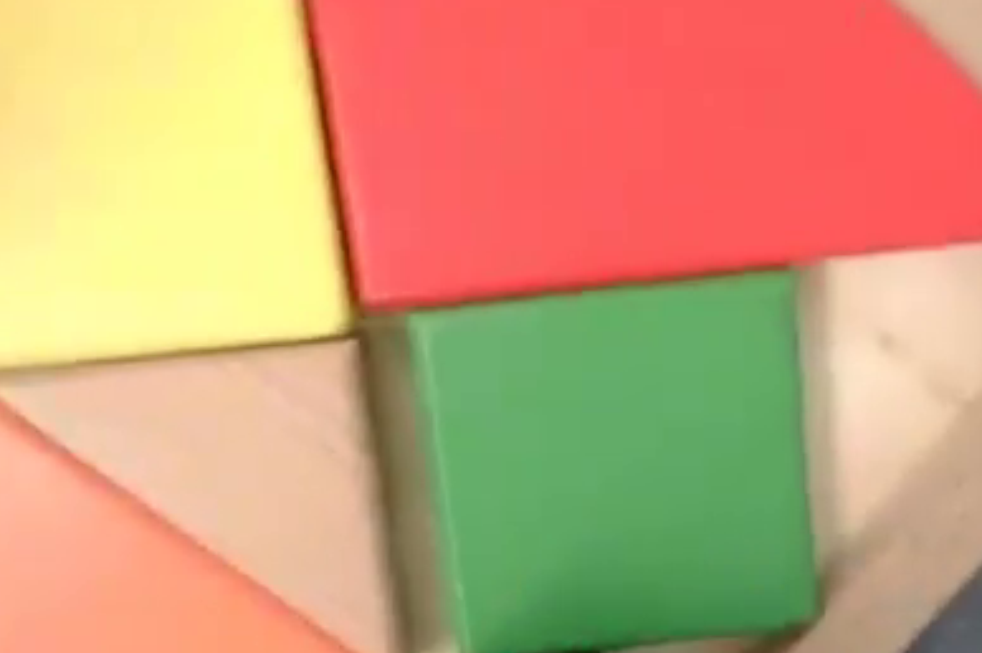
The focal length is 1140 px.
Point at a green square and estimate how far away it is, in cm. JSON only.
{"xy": [608, 454], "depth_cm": 10.9}
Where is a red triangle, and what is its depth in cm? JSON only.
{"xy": [626, 64], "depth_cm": 10.0}
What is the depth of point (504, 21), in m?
0.099
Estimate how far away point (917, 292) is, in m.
0.113
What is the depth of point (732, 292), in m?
0.106
